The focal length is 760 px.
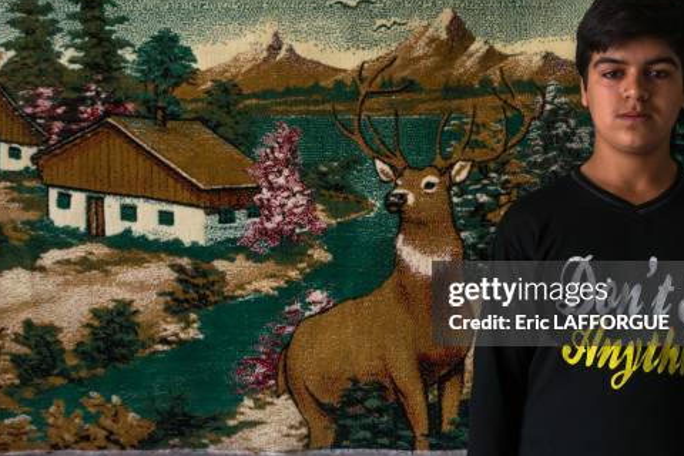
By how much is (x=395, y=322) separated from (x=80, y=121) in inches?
28.2

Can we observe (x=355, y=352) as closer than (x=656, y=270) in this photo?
No

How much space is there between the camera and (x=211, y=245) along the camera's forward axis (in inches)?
58.1

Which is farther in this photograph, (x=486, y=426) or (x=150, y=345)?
(x=150, y=345)

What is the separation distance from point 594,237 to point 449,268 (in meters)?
0.50

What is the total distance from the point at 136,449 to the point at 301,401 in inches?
13.3

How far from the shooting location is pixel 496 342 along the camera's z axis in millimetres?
1010

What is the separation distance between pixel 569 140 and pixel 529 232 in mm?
500

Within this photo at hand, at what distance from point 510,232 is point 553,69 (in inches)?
21.1

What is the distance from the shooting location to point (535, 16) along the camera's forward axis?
142 cm

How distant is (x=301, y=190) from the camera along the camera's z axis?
1.46 metres

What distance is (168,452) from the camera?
1.50m

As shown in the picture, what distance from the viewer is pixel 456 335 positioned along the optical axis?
1459 mm

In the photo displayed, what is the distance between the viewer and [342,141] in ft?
4.76

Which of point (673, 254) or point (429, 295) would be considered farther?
point (429, 295)

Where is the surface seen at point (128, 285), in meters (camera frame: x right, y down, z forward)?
(-0.41, 0.11, 1.48)

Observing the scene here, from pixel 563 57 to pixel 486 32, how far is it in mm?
153

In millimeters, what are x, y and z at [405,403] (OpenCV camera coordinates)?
(121, 336, 1465)

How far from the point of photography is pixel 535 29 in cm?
142

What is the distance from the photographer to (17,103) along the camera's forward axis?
1466 millimetres

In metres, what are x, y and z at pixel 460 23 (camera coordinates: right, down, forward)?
(0.22, -0.39, 1.42)
